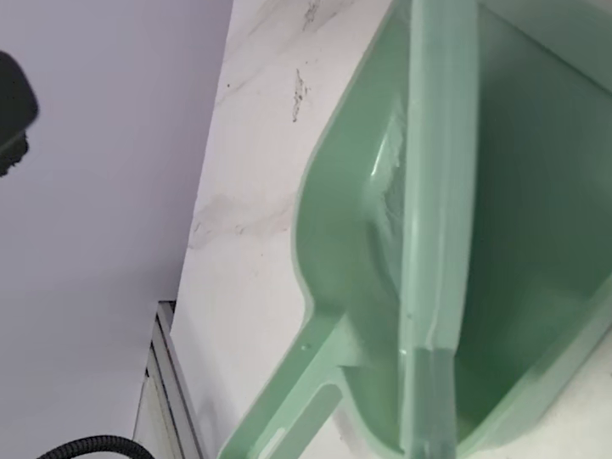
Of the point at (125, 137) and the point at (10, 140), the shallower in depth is the point at (10, 140).
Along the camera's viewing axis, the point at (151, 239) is fifty-nine centimetres out.
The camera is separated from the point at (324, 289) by twenty-one centimetres.
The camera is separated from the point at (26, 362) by fifty-nine centimetres.
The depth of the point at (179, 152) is fifty-six centimetres.
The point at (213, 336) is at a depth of forty-three centimetres.
